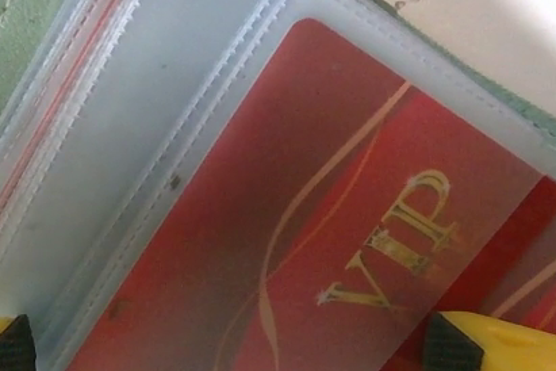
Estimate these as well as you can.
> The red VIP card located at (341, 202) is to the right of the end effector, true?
Yes
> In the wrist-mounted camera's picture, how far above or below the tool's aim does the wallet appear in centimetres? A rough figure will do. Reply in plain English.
You need 3 centimeters up.
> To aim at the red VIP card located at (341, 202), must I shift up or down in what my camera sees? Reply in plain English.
In the picture, up.
